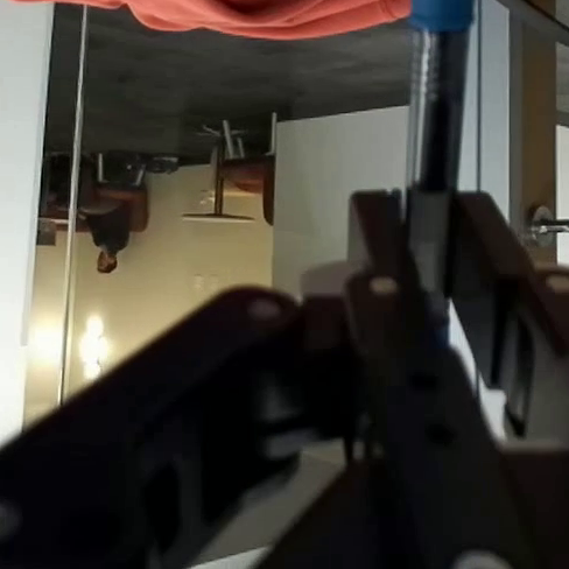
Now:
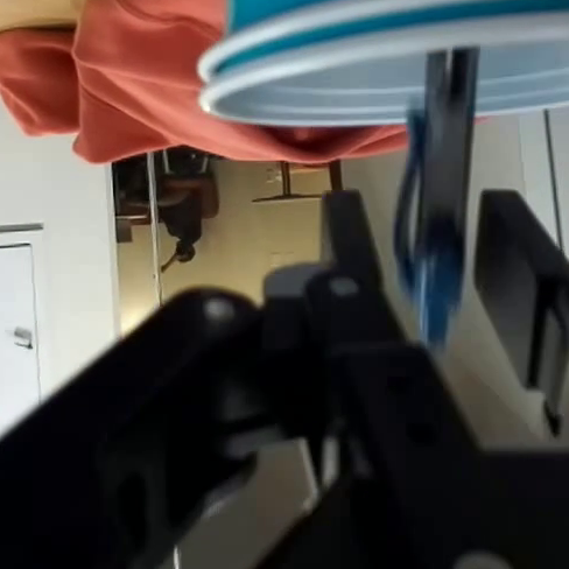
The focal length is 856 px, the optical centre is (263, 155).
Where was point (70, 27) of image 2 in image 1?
out of view
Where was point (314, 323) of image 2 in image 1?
on the gripper
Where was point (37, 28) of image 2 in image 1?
out of view
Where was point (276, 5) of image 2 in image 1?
out of view
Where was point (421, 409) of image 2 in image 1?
on the gripper
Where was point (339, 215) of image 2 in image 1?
on the gripper
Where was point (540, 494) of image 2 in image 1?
on the gripper
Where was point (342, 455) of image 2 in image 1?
on the gripper
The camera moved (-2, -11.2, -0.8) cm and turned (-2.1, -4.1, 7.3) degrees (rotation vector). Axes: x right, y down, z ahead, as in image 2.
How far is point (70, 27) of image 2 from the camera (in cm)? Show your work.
Same point in image 1: out of view, so can't triangulate
Depth by eye ≈ 61.6 cm
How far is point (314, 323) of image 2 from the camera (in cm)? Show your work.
Same point in image 1: it moves with the camera, so can't triangulate
Depth by eye ≈ 12.0 cm
